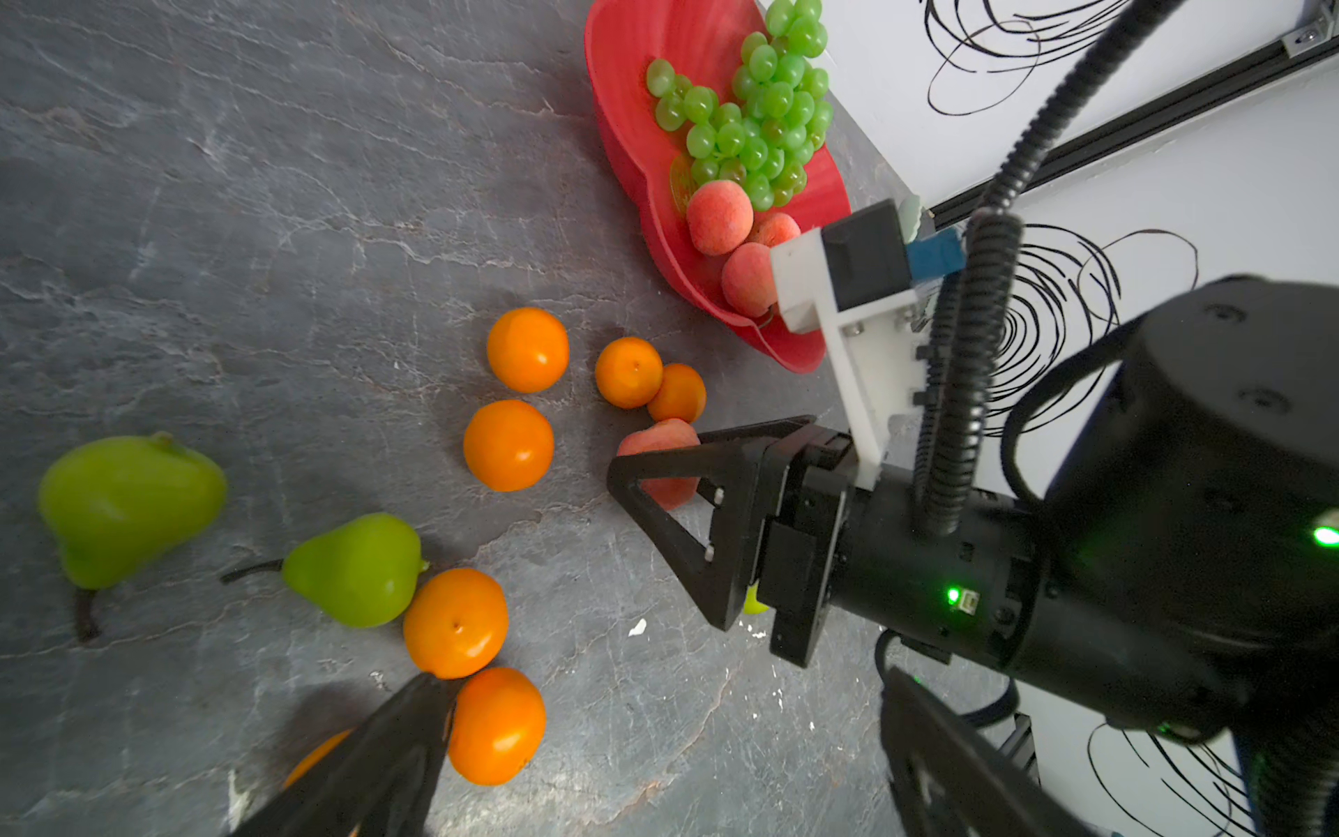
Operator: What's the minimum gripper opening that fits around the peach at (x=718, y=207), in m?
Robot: 0.040
